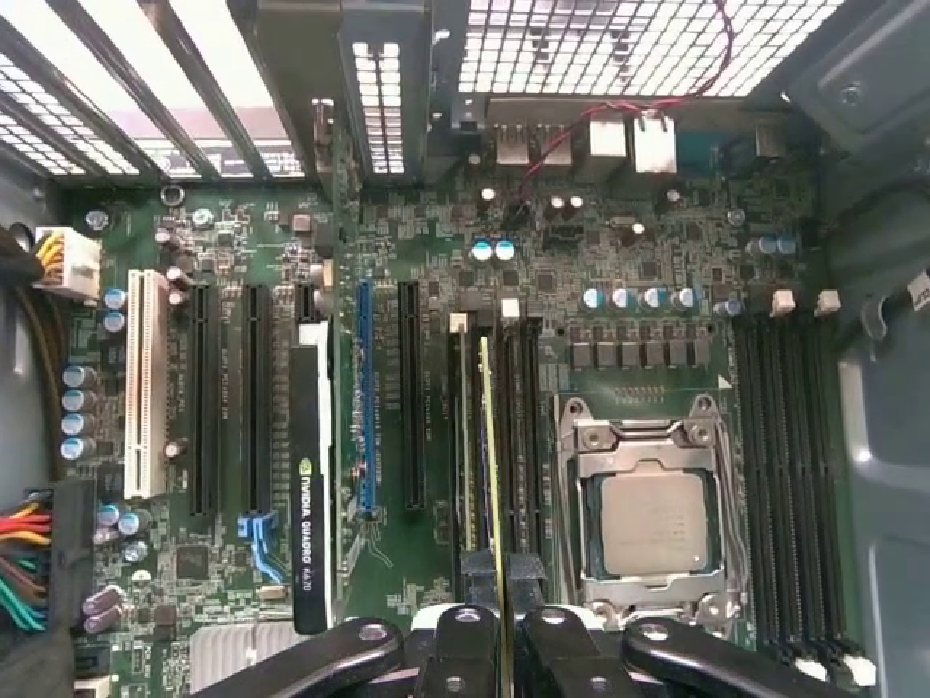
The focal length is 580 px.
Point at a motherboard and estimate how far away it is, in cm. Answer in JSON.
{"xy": [330, 341], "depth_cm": 16.7}
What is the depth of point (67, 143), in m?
0.195
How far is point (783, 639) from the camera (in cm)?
23.4
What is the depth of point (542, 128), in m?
0.233
